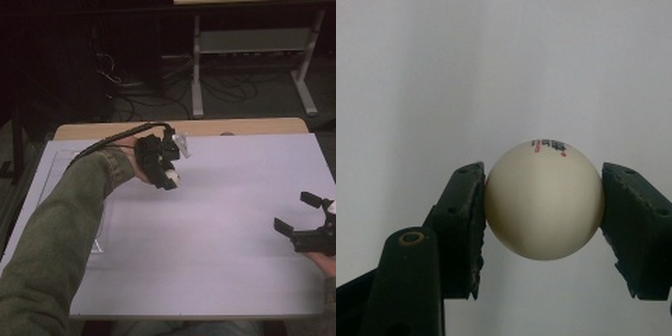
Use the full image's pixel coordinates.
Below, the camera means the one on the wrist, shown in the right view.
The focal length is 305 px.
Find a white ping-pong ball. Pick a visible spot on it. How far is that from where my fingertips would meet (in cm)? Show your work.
Where the fingertips would meet: at (542, 188), depth ≈ 11.4 cm
White ping-pong ball: at (543, 202), depth ≈ 7.6 cm
Ahead = object depth − fingertip depth = 7.6 − 11.4 = -3.8 cm
Right of the fingertips ≈ -0.3 cm
Down from the fingertips ≈ 0.1 cm
Total distance = √(ahead² + right² + down²) = √((-3.8)² + (-0.3)² + 0.1²) = 3.8 cm
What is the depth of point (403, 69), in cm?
25.1
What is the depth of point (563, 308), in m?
0.228
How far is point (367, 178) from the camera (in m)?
0.256
